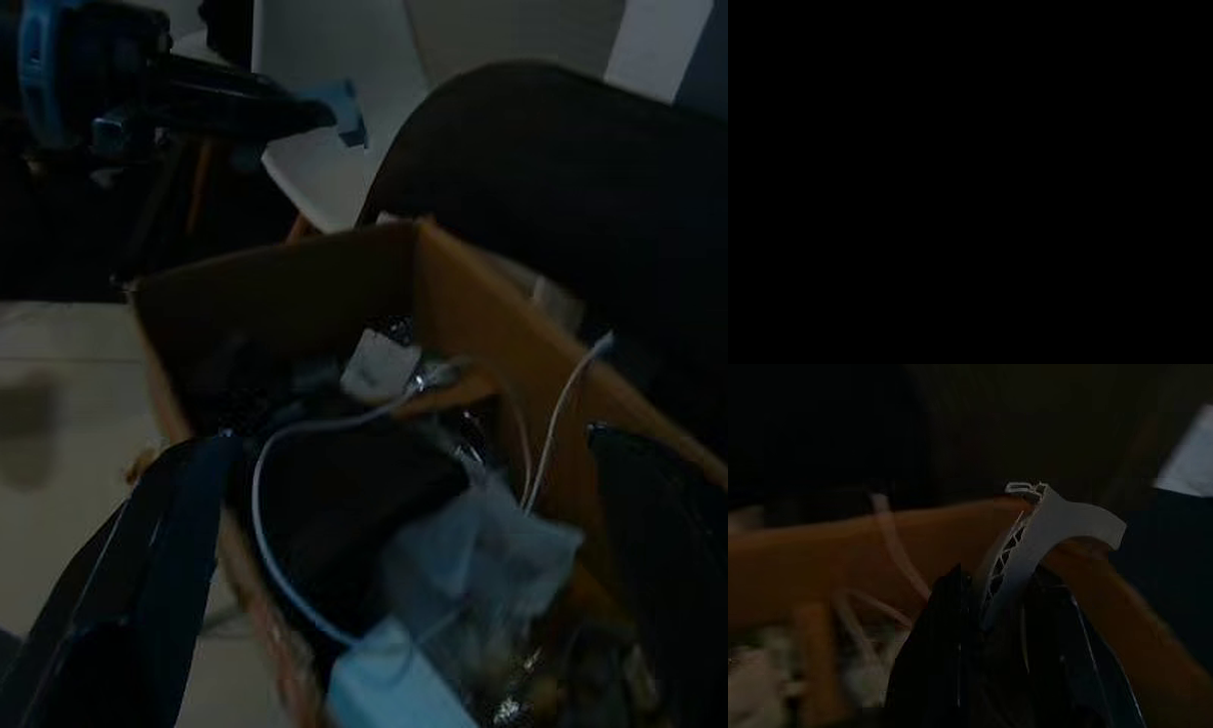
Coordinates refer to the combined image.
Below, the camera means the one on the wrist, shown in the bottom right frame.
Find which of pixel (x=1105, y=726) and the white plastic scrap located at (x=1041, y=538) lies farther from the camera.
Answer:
Depth comparison of pixel (x=1105, y=726) and the white plastic scrap located at (x=1041, y=538): the farther is the white plastic scrap located at (x=1041, y=538).
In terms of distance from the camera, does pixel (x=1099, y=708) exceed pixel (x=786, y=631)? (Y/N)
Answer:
N
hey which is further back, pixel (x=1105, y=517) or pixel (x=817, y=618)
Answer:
Between pixel (x=1105, y=517) and pixel (x=817, y=618), the more distant from the lens is pixel (x=817, y=618).
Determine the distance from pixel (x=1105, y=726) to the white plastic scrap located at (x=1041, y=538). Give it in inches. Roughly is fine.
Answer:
The estimated distance from the white plastic scrap located at (x=1041, y=538) to pixel (x=1105, y=726) is 2 in.
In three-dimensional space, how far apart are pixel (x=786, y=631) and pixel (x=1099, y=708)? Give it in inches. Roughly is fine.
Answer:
The estimated distance from pixel (x=1099, y=708) to pixel (x=786, y=631) is 16 in.
